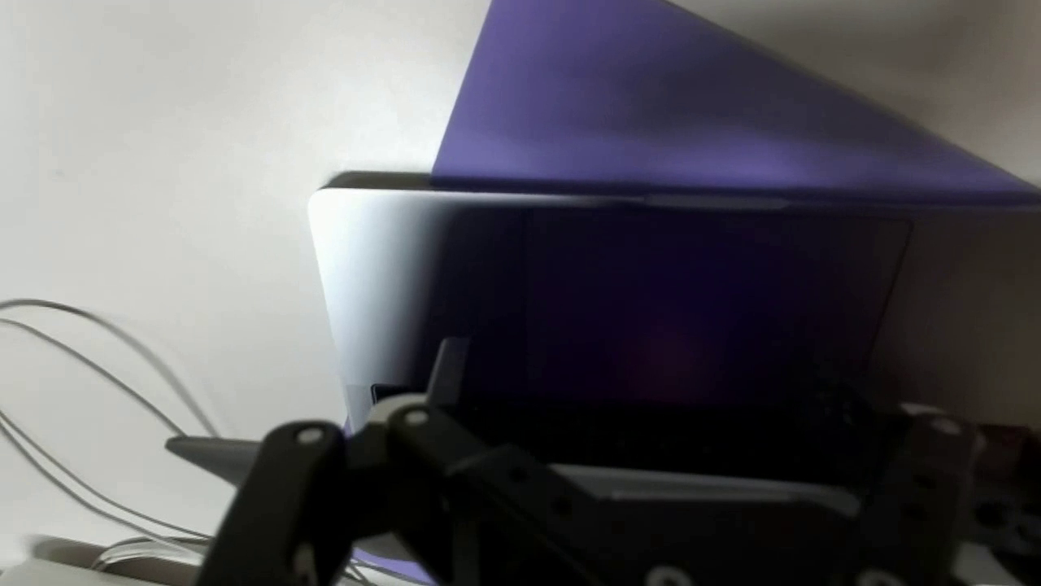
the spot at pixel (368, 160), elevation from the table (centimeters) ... 0.0
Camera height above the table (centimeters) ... 21.1
